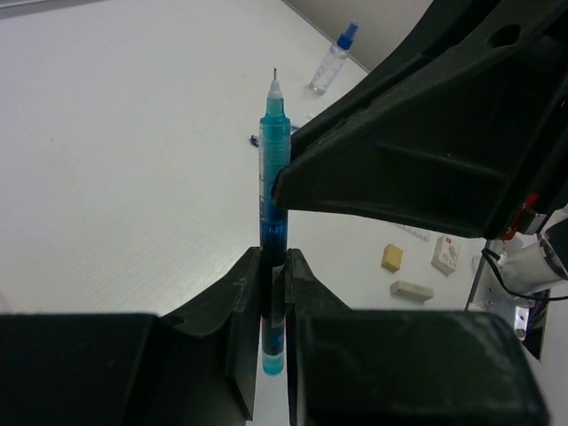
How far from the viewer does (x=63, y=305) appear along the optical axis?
0.296 metres

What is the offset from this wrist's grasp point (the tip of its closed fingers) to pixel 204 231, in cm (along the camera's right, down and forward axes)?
(-8.5, -0.1, 23.6)

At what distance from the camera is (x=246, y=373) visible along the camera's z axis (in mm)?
97

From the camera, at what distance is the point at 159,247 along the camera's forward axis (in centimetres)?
35.6

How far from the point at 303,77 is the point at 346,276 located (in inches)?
14.73

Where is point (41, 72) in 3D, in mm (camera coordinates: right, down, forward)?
(-291, -173, 407)

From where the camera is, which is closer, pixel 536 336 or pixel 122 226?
pixel 122 226

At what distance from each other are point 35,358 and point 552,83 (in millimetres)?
135

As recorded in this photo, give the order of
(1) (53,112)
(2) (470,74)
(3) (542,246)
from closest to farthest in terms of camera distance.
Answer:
(2) (470,74), (1) (53,112), (3) (542,246)

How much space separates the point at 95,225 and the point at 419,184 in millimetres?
326

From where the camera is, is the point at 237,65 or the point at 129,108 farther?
the point at 237,65

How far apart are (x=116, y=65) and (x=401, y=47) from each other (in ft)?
1.490

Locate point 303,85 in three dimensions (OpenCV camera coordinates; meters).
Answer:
(0.031, -0.230, 0.603)

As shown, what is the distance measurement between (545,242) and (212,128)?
486mm

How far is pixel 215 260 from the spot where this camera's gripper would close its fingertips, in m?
0.237

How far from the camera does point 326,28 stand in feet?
2.639

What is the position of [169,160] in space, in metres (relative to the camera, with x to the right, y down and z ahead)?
(-0.140, -0.069, 0.416)

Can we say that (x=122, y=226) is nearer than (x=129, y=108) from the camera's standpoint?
Yes

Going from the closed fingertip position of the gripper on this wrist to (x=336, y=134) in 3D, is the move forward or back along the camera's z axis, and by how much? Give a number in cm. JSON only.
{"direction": "back", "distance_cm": 4.6}

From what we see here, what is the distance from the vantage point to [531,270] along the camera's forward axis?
1.606 ft

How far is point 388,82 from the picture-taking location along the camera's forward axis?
4.52 inches

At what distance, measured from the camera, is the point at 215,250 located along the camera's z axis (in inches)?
14.92

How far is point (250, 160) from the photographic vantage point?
1.532 feet

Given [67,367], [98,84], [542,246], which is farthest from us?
[542,246]

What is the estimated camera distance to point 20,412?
29mm

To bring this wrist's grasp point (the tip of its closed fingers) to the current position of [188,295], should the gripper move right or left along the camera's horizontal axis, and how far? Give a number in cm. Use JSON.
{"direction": "left", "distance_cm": 9.1}

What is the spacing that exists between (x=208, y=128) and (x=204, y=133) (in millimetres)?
12
